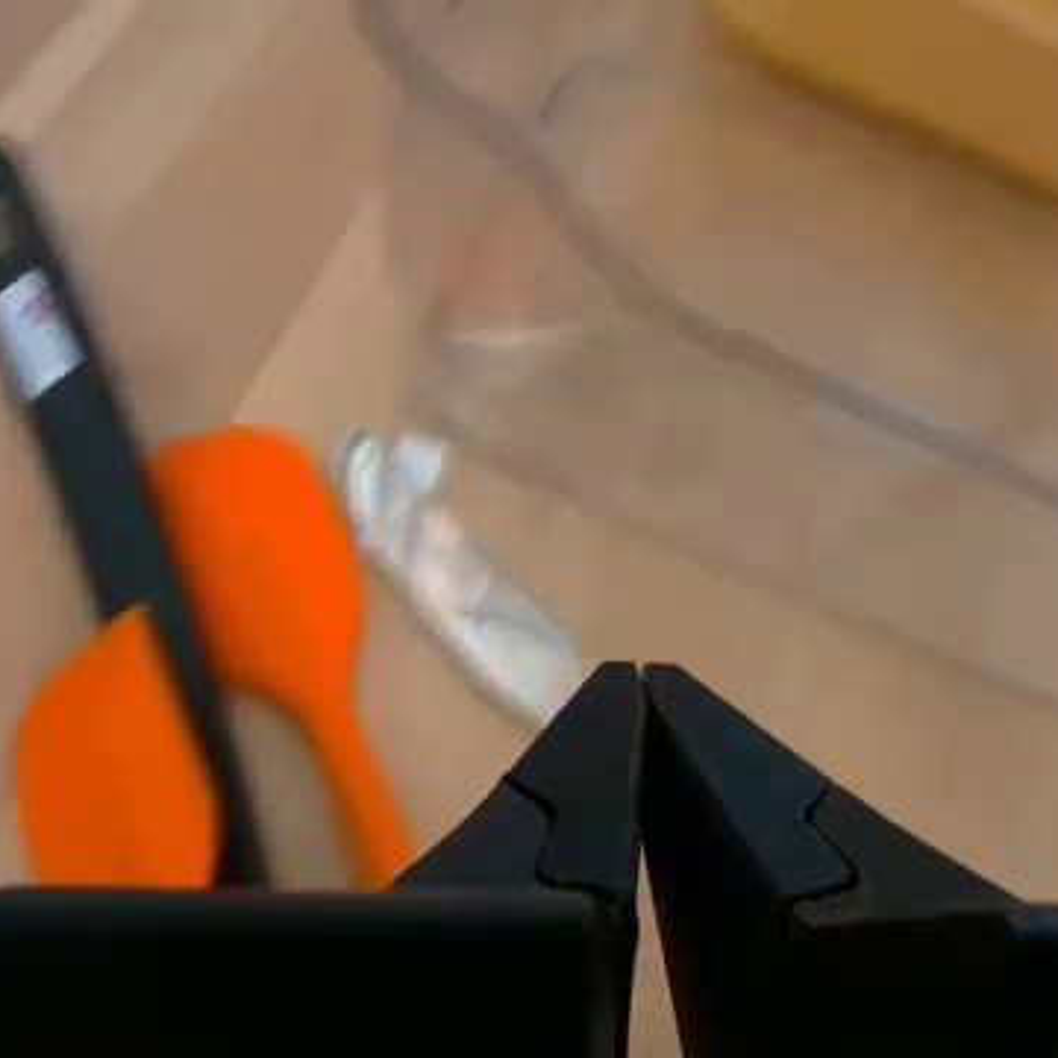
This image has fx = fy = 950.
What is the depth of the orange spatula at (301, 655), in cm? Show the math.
Physical span ≈ 2.8 cm
Edges: (229, 682), (359, 634)
Span in pixels = √((359 − 229)² + (682 − 634)²) = 139 px
Depth = focal length × physical span / span in pixels = 950 × 2.8 / 139 = 19.1 cm
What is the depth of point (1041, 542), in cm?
25.4
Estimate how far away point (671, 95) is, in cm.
29.2
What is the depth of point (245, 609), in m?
0.201
